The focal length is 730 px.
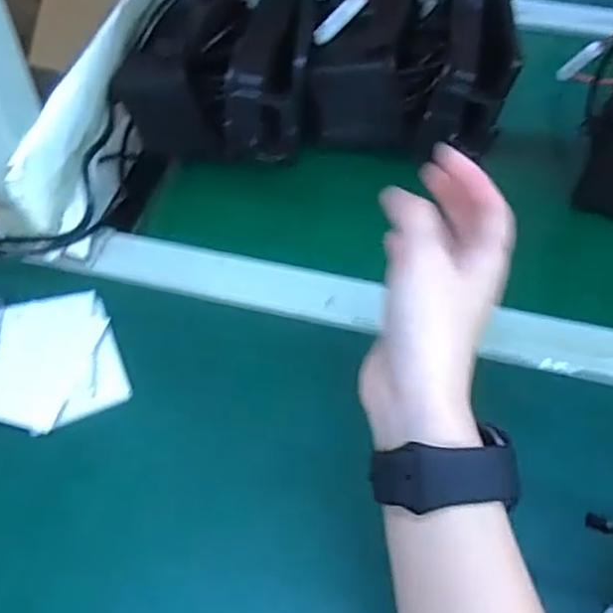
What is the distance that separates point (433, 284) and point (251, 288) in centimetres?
25.2

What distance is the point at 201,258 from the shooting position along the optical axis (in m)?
0.575

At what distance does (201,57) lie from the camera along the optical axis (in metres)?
0.567

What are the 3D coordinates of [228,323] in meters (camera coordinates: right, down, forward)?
(-0.058, 0.012, 0.537)

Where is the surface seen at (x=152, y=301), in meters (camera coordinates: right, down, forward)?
(-0.115, -0.004, 0.544)

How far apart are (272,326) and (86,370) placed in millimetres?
134

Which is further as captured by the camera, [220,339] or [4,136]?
[220,339]

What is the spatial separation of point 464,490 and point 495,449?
0.082ft

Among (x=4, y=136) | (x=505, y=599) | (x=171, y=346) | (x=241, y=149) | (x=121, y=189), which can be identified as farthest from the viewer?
(x=121, y=189)

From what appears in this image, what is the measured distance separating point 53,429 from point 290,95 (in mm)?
312

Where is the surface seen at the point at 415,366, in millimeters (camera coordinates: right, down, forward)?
(47, 25, 319)

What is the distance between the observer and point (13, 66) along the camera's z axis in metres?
0.456

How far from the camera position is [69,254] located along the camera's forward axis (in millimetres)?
562

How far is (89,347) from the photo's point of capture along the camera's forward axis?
51.4 cm

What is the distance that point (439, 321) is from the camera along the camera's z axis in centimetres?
32.4

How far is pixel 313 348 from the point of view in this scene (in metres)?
0.527

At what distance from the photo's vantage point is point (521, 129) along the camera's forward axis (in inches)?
29.31

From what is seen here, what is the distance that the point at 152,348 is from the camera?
1.708 ft

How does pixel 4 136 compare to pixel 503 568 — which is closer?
pixel 503 568

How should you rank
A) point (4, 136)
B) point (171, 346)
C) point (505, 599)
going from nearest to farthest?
1. point (505, 599)
2. point (4, 136)
3. point (171, 346)

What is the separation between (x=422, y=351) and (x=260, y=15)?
41.1 cm

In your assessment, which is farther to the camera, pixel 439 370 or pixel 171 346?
pixel 171 346

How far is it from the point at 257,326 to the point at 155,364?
0.079m
